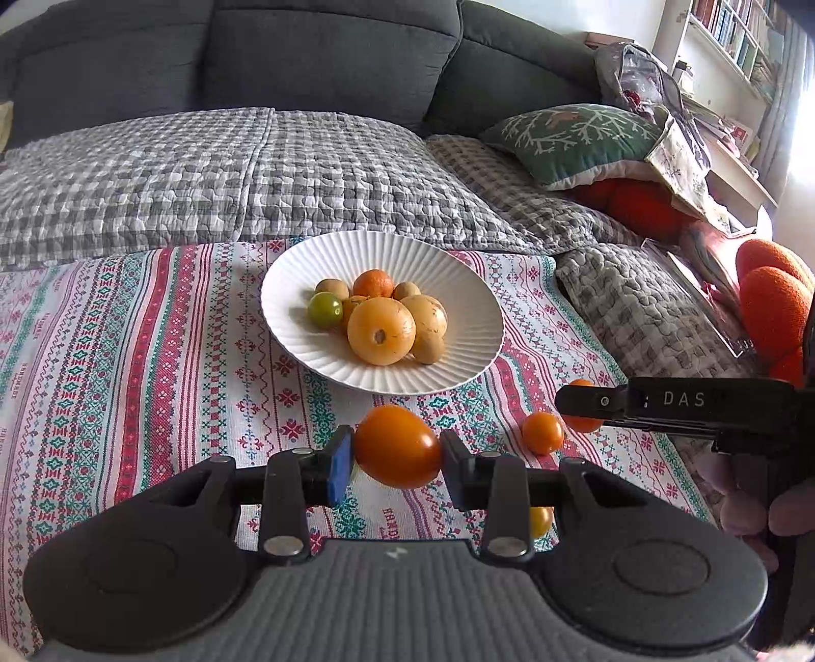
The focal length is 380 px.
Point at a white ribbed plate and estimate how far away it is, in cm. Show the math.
Pixel: (473, 338)
Edges: (261, 289), (503, 337)
Span in the image = sqrt((503 - 261)**2 + (337 - 289)**2) = 247 px
Real span ~ 20.6 cm
Distance = focal length * real span / span in the image = 380 * 20.6 / 247 = 31.7 cm
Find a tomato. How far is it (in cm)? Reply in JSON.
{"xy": [541, 431], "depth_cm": 27.4}
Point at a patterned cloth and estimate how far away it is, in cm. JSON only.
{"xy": [140, 366], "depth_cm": 25.1}
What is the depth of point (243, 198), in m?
0.377
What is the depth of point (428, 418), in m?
0.290
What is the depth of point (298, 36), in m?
0.609
